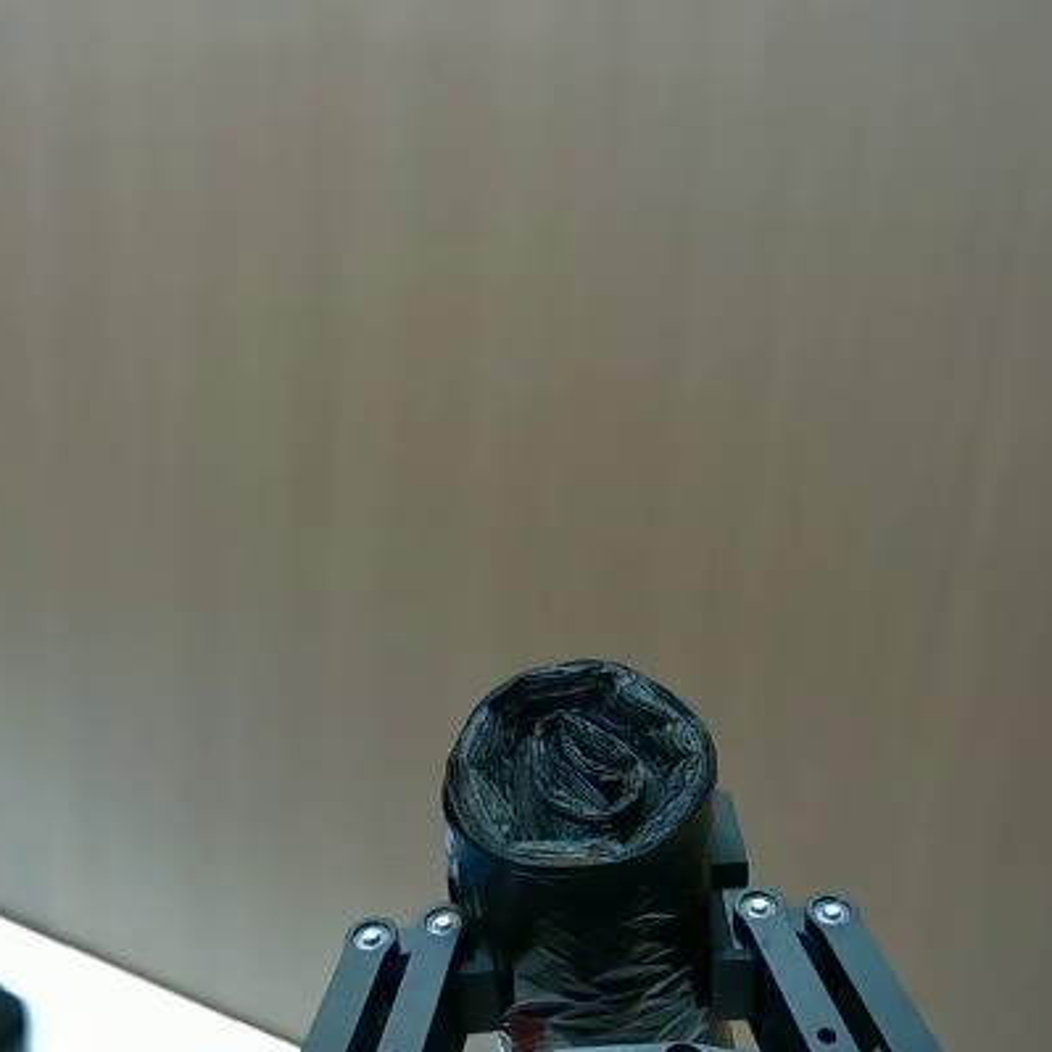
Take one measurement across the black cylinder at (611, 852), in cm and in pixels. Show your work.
Physical size: about 3.5 cm
Opposite edges: (448, 864), (708, 845)
Apparent size = sqrt((708 - 448)^2 + (864 - 845)^2) = 261 px
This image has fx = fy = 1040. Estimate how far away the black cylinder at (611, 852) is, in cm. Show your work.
Depth = focal length * physical size / apparent size = 1040 * 3.5 / 261 = 13.9 cm
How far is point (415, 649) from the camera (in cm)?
48.0
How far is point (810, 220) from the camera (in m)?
0.383
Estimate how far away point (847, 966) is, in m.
0.132
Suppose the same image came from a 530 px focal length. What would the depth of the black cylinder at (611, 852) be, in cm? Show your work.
Depth = focal length * physical size / apparent size = 530 * 3.5 / 261 = 7.1 cm
